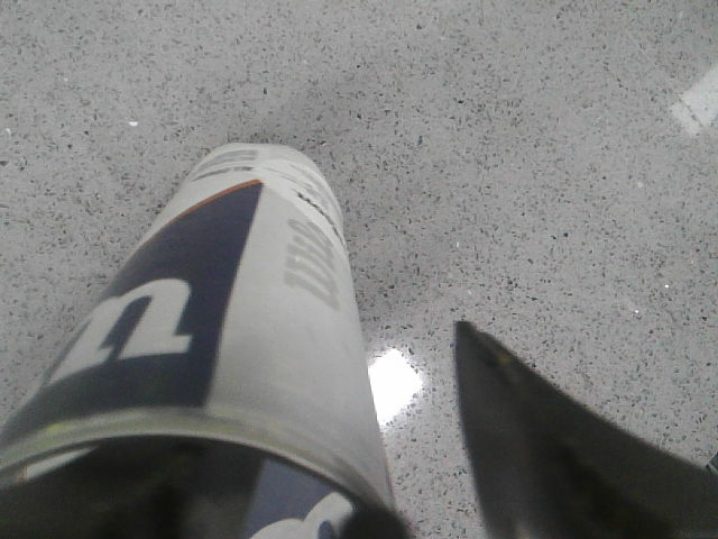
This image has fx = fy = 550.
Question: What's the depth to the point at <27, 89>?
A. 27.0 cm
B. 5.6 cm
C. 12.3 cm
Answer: A

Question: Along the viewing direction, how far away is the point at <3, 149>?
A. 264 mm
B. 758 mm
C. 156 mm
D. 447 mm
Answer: A

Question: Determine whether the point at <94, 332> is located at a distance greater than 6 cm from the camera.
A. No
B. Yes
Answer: B

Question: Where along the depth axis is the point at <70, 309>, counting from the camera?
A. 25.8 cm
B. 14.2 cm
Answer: A

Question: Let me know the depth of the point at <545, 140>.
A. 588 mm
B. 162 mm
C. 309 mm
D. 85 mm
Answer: C

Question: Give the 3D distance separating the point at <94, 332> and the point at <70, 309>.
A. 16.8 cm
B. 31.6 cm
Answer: A

